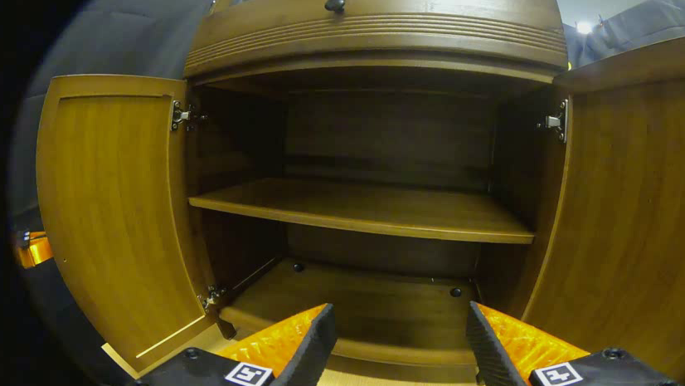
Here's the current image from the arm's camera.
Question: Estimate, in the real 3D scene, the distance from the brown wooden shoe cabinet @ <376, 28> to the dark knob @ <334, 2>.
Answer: Roughly 2.7 inches.

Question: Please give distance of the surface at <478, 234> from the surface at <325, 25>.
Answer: Roughly 13.9 inches.

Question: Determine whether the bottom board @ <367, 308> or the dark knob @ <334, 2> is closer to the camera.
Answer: The dark knob.

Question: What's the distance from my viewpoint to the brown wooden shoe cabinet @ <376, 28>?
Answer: Roughly 10.2 inches.

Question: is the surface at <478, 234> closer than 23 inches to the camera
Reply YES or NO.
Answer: YES.

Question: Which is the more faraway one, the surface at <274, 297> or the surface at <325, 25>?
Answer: The surface at <274, 297>.

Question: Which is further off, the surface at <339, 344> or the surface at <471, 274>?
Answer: The surface at <471, 274>.

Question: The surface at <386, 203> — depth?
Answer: Roughly 16.8 inches.

